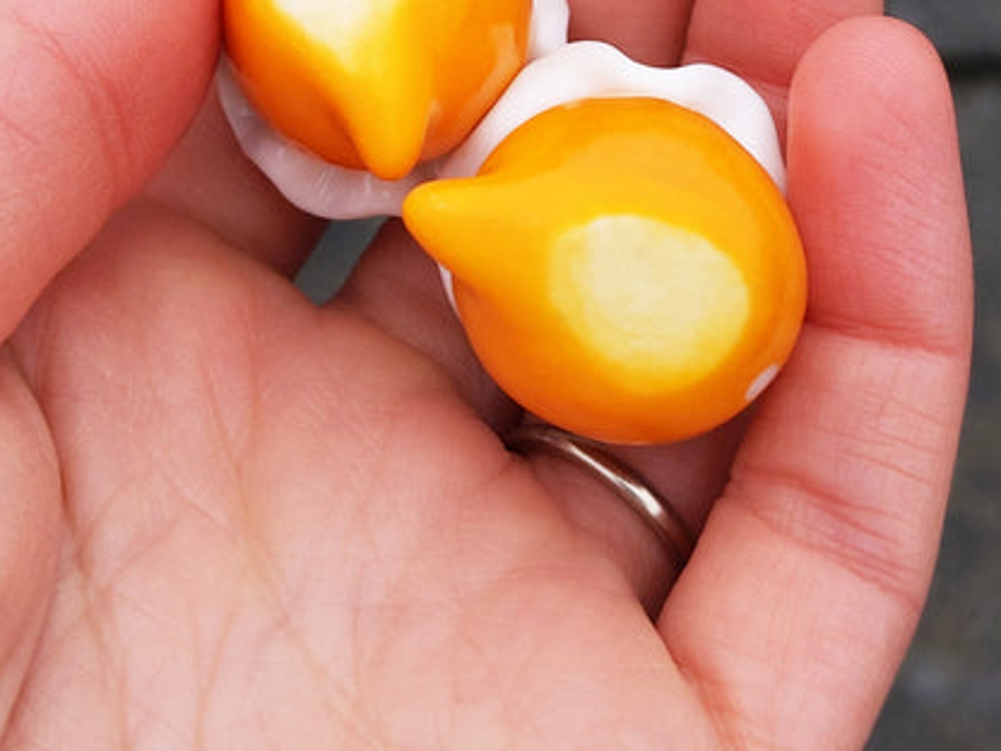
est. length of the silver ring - 0.7 in
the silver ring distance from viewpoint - 9.3 in
